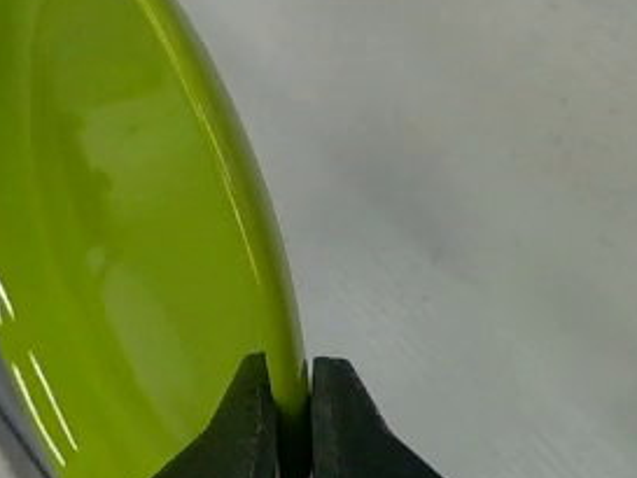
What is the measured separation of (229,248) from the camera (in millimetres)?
172

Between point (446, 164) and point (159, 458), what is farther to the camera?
point (446, 164)

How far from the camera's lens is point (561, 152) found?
39.7 centimetres

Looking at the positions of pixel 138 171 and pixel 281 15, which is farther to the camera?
pixel 281 15

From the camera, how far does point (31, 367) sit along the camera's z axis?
0.745ft

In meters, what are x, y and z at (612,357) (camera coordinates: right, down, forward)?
(0.122, 0.049, 0.381)

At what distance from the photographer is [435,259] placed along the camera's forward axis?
417mm

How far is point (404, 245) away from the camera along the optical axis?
42.4 centimetres

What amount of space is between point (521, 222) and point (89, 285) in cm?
23.5

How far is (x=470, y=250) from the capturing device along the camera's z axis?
41.1 centimetres

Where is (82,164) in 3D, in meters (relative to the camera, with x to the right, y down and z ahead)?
(-0.053, -0.017, 0.205)

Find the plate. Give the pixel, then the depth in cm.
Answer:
(117,206), 20.0 cm

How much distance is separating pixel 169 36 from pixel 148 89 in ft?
0.170

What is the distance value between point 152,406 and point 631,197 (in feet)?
0.816

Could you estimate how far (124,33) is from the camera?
176 millimetres

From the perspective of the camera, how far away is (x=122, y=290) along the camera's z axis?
0.208 metres

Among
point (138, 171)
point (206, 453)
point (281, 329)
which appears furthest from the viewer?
point (138, 171)

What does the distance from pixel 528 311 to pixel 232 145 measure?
294 mm
